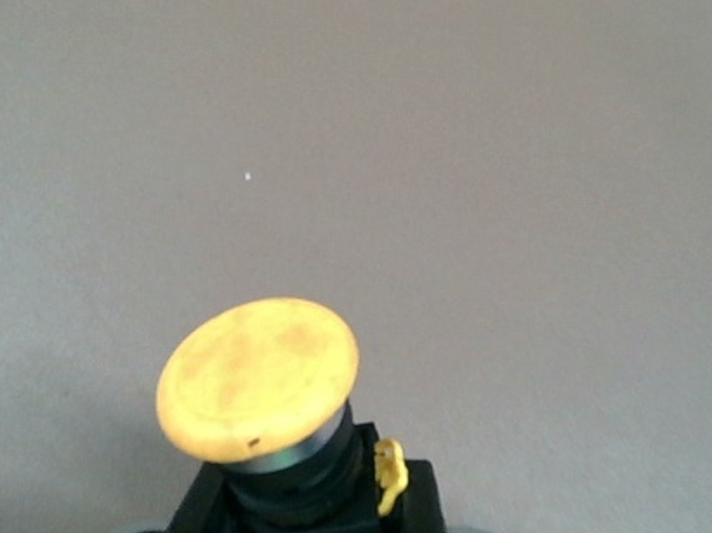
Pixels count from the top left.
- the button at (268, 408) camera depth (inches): 4.2
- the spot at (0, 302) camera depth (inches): 9.8
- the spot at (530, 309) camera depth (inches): 10.6
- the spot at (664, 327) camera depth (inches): 10.7
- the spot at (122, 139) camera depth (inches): 10.9
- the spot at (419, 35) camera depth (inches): 12.3
